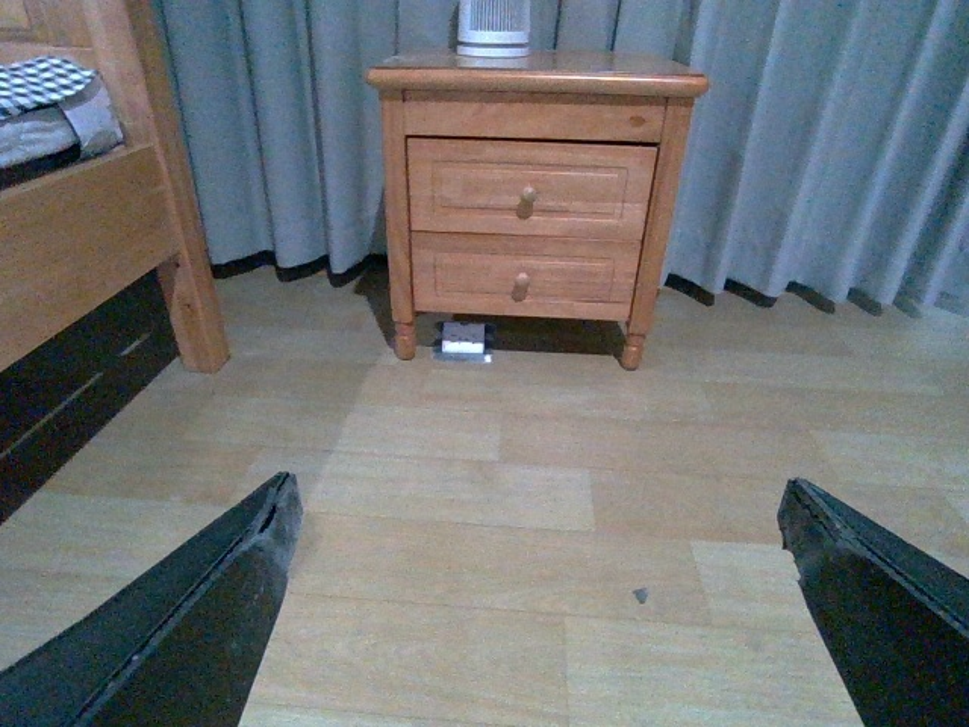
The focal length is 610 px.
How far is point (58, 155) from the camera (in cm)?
71.5
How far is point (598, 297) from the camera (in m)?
0.96
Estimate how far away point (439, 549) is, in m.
0.75
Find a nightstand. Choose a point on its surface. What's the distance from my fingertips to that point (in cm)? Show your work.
Where the fingertips would meet: at (537, 499), depth ≈ 10.2 cm
Nightstand: at (533, 165), depth ≈ 87.5 cm
Forward = object depth - fingertip depth = 87.5 - 10.2 = 77.3 cm
Right of the fingertips ≈ 6.3 cm
Down from the fingertips ≈ -32.0 cm
Distance = √(forward² + right² + down²) = √(77.3² + 6.3² + (-32.0)²) = 83.9 cm
